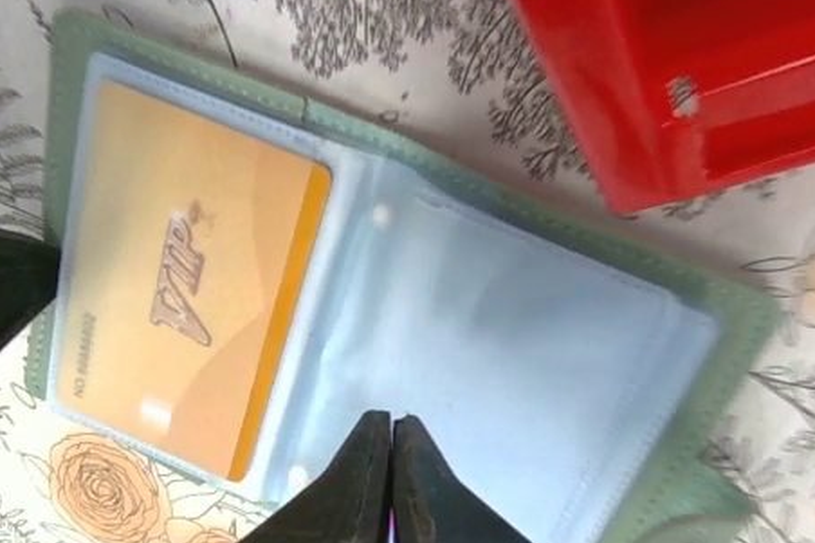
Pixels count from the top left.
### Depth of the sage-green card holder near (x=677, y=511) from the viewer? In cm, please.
Approximately 17.0 cm.

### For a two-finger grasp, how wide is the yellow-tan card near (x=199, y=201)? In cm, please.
That'd be about 5.6 cm.

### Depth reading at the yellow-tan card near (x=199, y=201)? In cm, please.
The depth is 16.7 cm.

